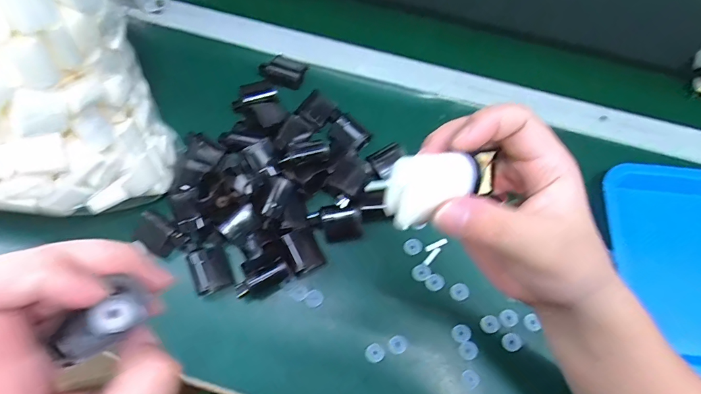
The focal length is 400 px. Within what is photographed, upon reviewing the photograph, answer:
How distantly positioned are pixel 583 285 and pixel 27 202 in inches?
17.03

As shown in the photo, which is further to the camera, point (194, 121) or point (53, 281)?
point (194, 121)

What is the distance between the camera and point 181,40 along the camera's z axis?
52.8cm

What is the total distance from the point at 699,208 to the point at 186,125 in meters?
0.666

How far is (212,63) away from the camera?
1.766 feet

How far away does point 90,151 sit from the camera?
36.2 centimetres

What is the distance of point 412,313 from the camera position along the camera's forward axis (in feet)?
1.401

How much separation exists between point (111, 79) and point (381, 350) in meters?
0.358

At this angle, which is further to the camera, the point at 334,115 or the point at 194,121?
the point at 194,121

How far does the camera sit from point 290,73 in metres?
0.500

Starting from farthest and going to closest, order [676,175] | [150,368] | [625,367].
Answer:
[676,175], [625,367], [150,368]

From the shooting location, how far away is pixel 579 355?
0.275m

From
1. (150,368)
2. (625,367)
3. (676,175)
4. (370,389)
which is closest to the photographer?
(150,368)

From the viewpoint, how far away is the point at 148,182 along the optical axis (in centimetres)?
42.1

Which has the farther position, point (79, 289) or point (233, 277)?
point (233, 277)

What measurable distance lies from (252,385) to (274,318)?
0.066m

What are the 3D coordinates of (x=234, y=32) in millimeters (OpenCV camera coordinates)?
(-158, -224, 549)

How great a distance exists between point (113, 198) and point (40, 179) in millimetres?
69

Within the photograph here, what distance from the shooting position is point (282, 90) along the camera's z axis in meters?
0.518

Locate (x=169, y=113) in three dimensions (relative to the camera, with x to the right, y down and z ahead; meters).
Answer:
(-0.252, -0.116, 0.560)

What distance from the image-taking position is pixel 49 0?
11.23 inches

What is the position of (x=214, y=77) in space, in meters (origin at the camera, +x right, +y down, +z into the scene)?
(-0.184, -0.162, 0.544)

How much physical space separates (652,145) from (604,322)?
37.8 centimetres
